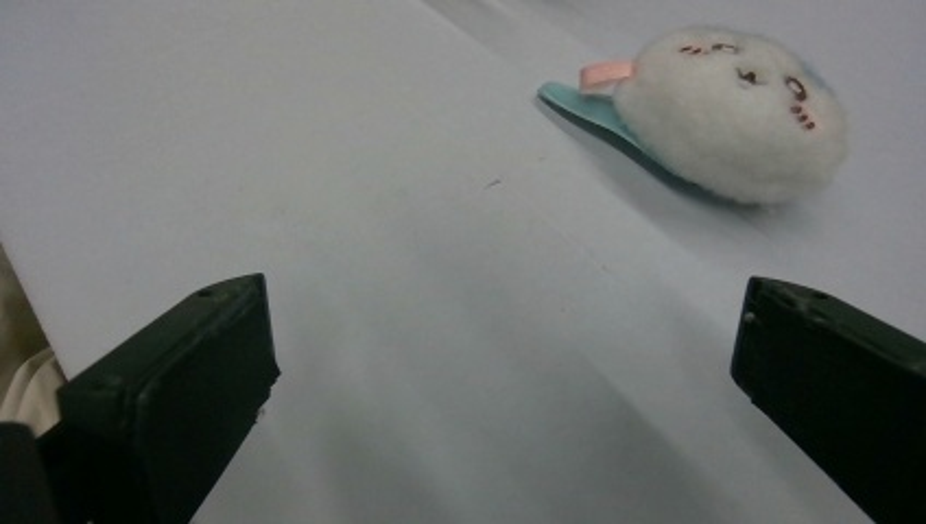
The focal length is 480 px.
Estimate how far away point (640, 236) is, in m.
0.140
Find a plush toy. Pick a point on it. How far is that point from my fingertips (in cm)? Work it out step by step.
Where the fingertips would meet: at (499, 289), depth ≈ 11.2 cm
Plush toy: at (732, 108), depth ≈ 12.2 cm
Forward = object depth - fingertip depth = 12.2 - 11.2 = 1.0 cm
Right of the fingertips ≈ 6.1 cm
Down from the fingertips ≈ -4.6 cm
Distance = √(forward² + right² + down²) = √(1.0² + 6.1² + (-4.6)²) = 7.7 cm
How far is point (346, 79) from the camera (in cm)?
16.8
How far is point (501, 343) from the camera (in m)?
0.122
